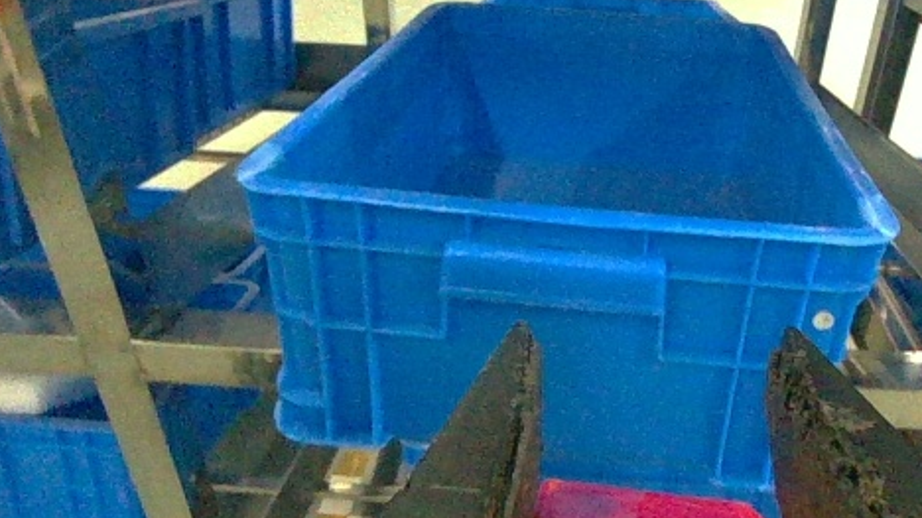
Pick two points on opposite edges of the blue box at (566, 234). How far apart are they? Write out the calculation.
Real span: about 30.2 cm
Opposite edges: (246, 190), (873, 277)
Apparent span = sqrt((873 - 246)^2 + (277 - 190)^2) = 633 px
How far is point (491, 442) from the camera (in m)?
0.074
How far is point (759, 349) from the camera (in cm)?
39.2
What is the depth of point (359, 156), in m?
0.531
